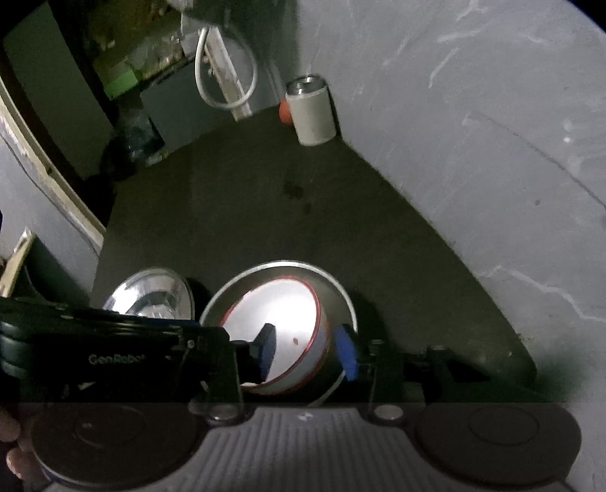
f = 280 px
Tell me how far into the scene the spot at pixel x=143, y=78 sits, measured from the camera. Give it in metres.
1.367 metres
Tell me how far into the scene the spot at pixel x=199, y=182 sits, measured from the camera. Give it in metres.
0.452 metres
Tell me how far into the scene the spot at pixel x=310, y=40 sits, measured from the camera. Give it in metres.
0.327 metres
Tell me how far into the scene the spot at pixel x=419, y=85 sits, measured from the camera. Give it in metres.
0.185 metres
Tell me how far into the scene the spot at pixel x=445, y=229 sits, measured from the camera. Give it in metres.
0.255 metres
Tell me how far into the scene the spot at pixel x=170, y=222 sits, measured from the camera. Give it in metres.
0.404 metres
